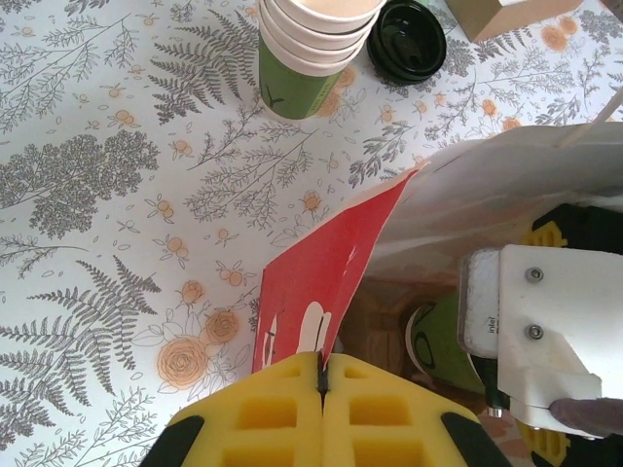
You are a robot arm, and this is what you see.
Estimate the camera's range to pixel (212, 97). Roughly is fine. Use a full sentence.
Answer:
Along the camera's viewing axis, pixel (212, 97) is 38 centimetres out.
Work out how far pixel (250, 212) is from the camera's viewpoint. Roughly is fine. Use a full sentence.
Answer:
From the viewpoint of this photo, pixel (250, 212) is 36 centimetres away.
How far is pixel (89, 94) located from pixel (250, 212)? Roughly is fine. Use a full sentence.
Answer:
A string stretched from pixel (89, 94) to pixel (250, 212) would measure 19 centimetres.
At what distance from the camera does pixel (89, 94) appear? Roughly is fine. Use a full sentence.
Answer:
The depth of pixel (89, 94) is 35 centimetres.
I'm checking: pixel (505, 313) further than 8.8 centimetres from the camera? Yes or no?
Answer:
Yes
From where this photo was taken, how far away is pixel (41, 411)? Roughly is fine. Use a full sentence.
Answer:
The distance from the camera to pixel (41, 411) comes out to 28 centimetres.
